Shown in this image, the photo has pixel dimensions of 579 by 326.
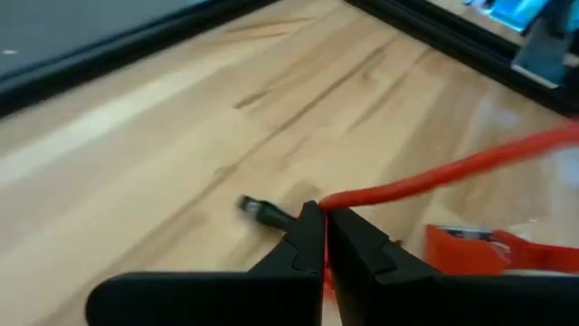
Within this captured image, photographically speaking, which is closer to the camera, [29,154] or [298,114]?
[29,154]

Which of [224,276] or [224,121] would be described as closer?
[224,276]

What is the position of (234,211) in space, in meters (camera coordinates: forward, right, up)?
(0.195, -0.038, -0.030)

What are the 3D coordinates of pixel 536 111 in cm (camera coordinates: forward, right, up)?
(32.6, 27.5, 6.1)

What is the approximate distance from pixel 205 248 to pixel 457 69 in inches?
13.76

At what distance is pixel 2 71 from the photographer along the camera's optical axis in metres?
0.206

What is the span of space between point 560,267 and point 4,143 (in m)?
0.345

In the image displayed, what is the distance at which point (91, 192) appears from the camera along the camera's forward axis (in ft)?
0.608

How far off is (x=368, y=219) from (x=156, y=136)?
0.169 meters

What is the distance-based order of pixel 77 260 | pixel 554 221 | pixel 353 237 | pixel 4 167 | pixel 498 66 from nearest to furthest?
pixel 353 237, pixel 77 260, pixel 4 167, pixel 554 221, pixel 498 66

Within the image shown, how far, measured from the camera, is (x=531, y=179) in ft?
0.859

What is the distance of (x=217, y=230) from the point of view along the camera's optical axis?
0.185 m

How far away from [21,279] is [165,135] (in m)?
0.117

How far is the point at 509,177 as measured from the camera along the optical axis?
0.259 m

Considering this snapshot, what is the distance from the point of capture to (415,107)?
0.294 metres

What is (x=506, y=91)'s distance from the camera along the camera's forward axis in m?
0.341

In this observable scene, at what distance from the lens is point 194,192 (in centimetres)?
19.8

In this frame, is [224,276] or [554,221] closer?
[224,276]

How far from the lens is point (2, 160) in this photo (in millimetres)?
187

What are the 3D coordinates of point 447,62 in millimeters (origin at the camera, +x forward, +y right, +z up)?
(356, 190, 126)

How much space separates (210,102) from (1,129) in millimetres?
142

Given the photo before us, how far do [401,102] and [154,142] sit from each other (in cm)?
23.1

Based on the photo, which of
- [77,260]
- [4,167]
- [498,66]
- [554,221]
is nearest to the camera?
[77,260]
